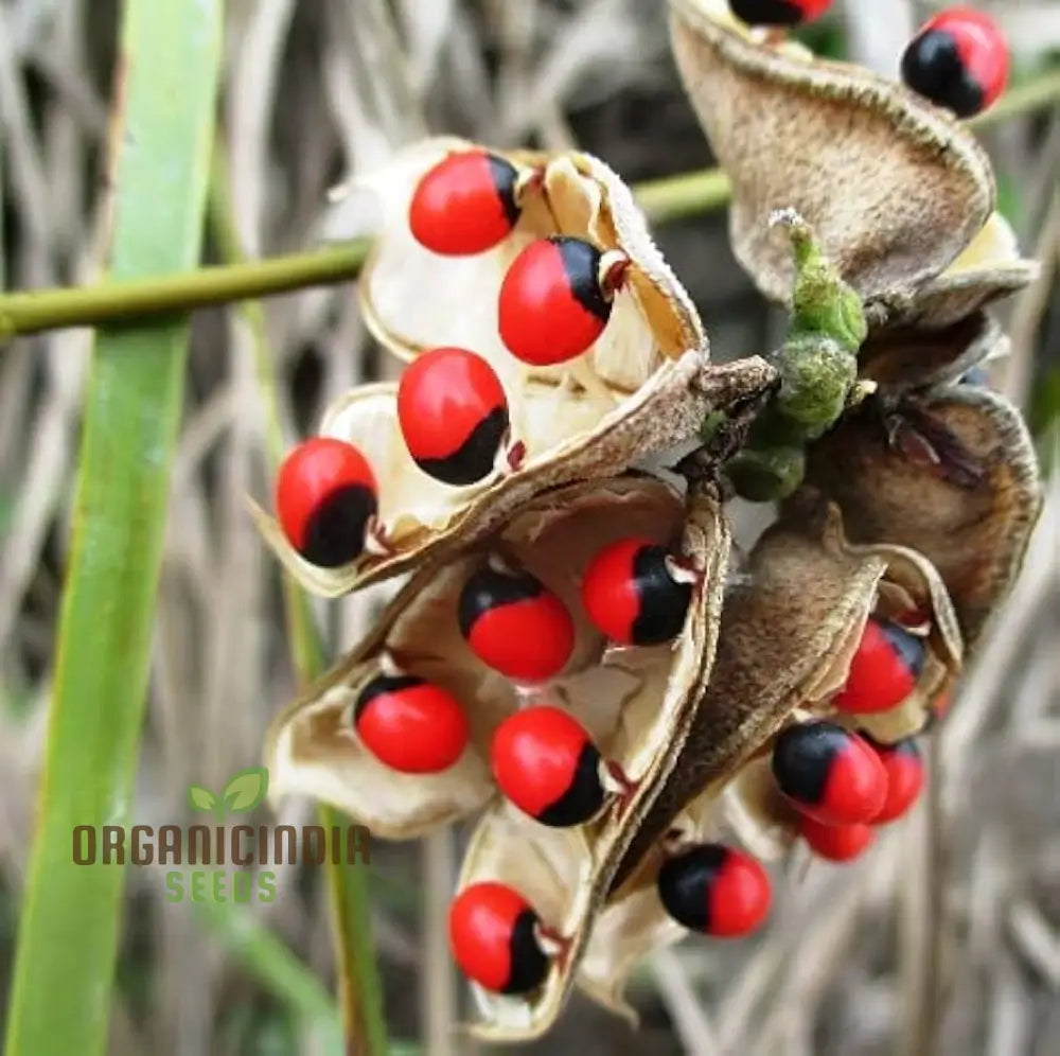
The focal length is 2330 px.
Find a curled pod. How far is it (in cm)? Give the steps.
Location: (630, 770)
Opposite edges: (486, 1037), (702, 490)
Span in pixels = √((702 - 486)² + (1037 - 490)²) = 588 px
Physical span ≈ 2.9 cm
Depth = focal length · physical span / span in pixels = 2330 · 2.9 / 588 = 11.5 cm
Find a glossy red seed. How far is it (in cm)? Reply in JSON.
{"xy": [452, 415], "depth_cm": 10.9}
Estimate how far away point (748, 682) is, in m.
0.113
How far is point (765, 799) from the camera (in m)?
0.124
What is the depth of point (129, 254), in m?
0.131
